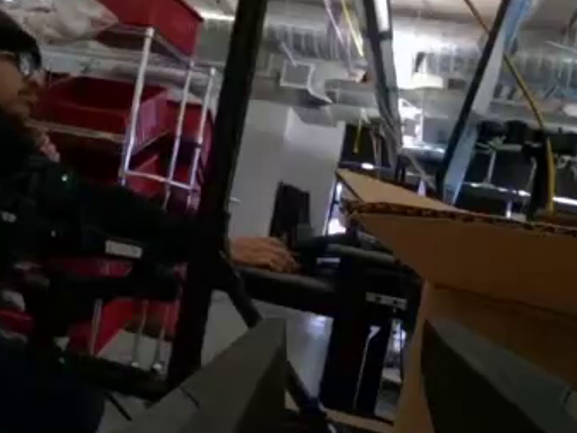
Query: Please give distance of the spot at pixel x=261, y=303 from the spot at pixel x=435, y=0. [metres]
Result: 2.9 m
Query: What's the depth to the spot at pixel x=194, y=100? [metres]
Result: 2.8 m
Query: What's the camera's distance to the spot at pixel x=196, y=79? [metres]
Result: 2.9 m
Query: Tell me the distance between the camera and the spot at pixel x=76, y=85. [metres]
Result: 2.5 m
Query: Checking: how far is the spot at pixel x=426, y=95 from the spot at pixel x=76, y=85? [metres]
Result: 2.5 m
